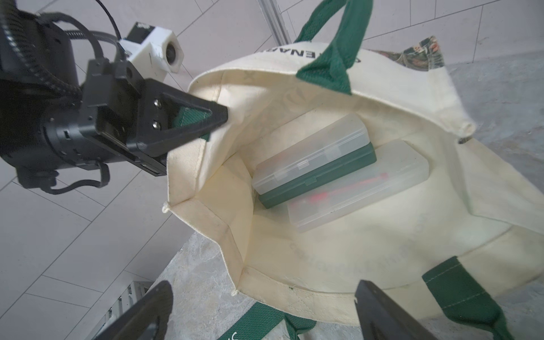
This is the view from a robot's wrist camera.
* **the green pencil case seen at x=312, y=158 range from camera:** 29.4 cm
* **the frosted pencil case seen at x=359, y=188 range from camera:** 28.1 cm
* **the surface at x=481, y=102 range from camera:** 29.4 cm
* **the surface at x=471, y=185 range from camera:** 12.6 cm
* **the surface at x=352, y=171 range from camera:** 29.9 cm
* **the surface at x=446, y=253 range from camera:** 19.8 cm
